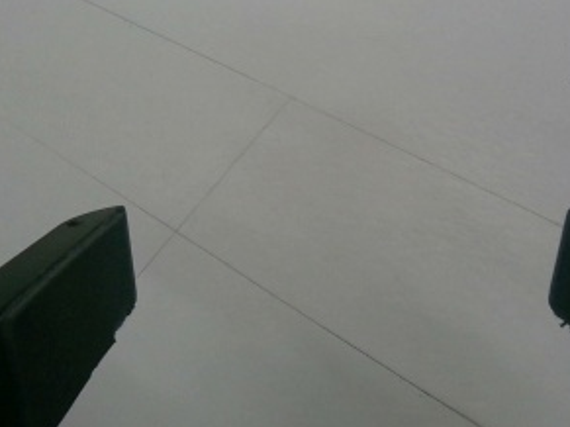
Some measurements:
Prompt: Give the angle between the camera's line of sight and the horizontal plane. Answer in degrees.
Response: approximately 63 degrees

